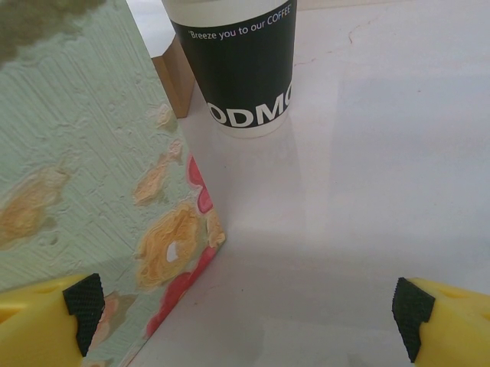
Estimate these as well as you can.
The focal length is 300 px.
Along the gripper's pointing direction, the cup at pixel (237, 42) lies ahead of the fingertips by 0.12m.
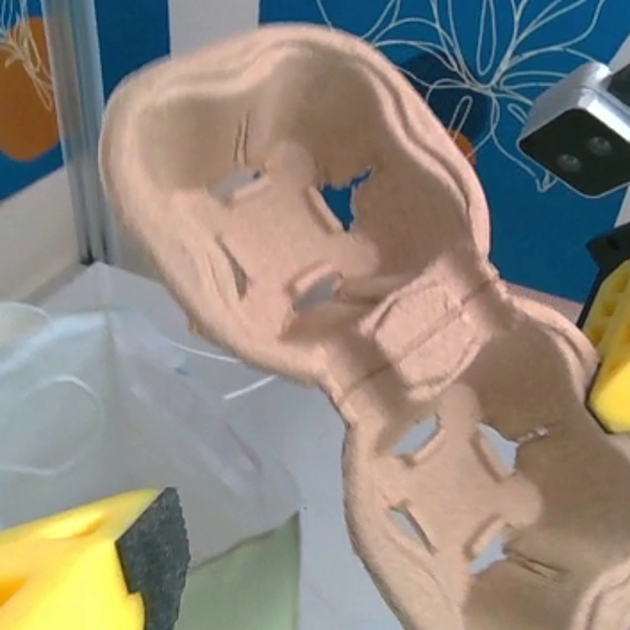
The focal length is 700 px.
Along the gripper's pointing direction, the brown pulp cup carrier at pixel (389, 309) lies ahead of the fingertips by 0.11m.
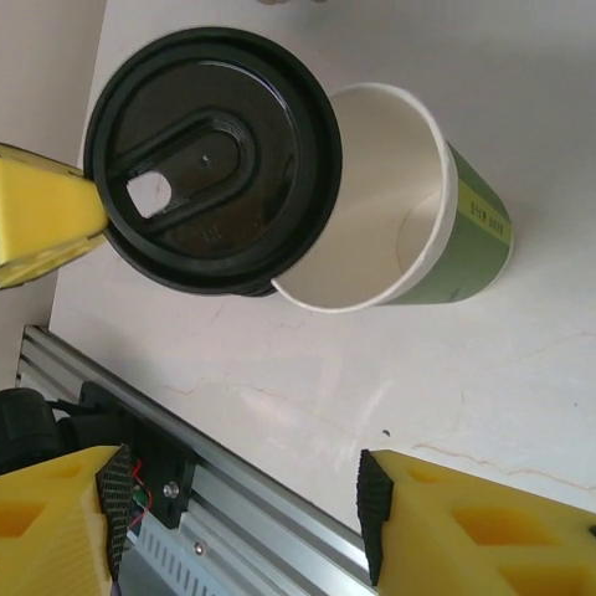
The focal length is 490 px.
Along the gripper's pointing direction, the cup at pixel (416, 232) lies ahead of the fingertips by 0.20m.
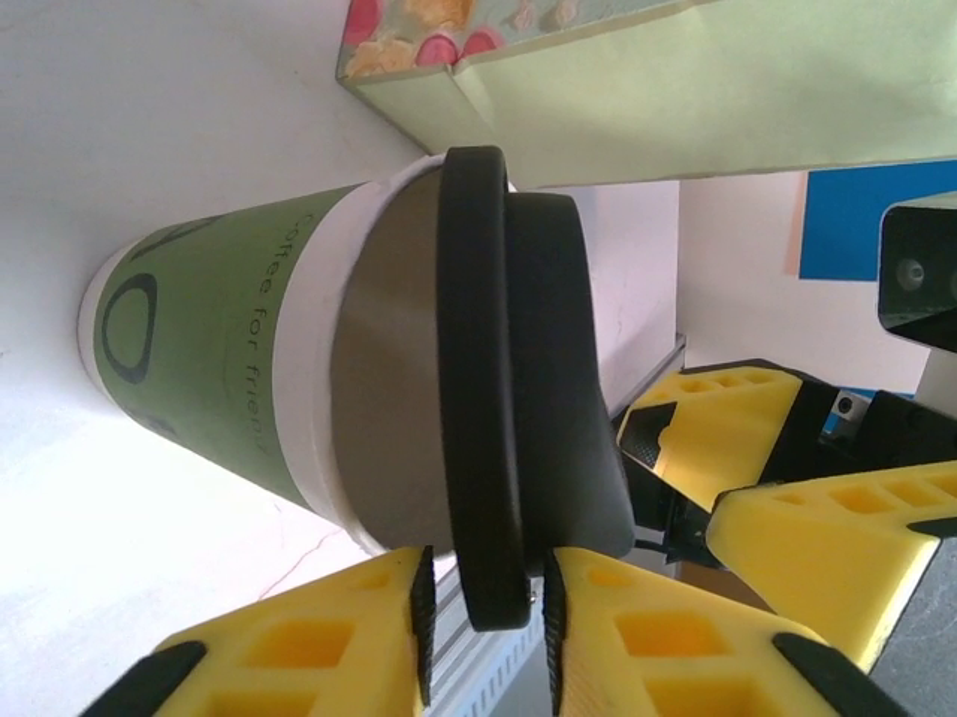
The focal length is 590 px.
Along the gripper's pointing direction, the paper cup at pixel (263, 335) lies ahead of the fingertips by 0.02m.
